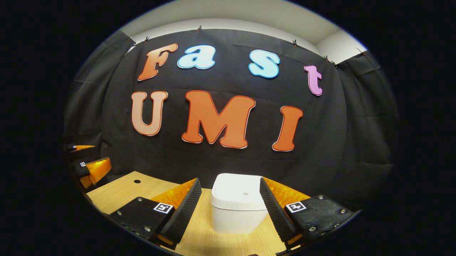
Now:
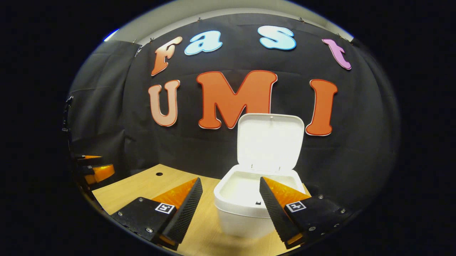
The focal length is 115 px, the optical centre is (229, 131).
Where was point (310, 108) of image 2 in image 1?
[277, 129]
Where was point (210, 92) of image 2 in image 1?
[196, 110]
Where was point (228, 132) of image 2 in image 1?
[208, 147]
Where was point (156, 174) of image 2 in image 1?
[134, 181]
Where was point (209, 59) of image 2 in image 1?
[199, 76]
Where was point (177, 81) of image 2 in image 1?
[165, 93]
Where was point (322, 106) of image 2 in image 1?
[288, 127]
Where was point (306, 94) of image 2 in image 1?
[277, 117]
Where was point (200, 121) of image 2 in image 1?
[183, 134]
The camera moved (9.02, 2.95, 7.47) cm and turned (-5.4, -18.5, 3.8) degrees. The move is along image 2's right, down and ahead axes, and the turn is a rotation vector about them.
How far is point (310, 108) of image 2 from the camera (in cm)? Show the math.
In image 1: (277, 129)
Lens distortion: too large to triangulate
Depth ≈ 40.1 cm
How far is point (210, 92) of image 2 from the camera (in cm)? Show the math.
In image 1: (196, 110)
Lens distortion: too large to triangulate
Depth ≈ 49.1 cm
